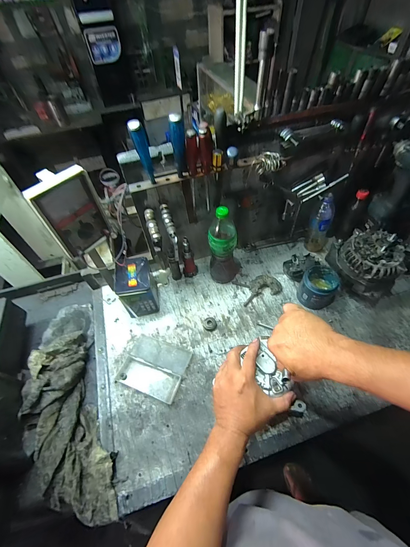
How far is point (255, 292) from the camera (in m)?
0.764
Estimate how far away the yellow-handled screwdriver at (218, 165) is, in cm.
57.2
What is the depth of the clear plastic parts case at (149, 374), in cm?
64.8
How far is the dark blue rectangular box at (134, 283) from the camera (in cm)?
73.7
